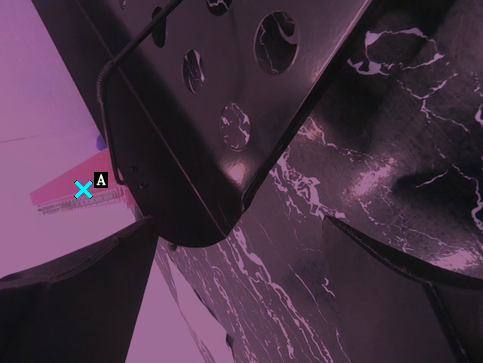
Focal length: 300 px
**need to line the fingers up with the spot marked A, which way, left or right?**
left

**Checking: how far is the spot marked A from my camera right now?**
47.6 cm

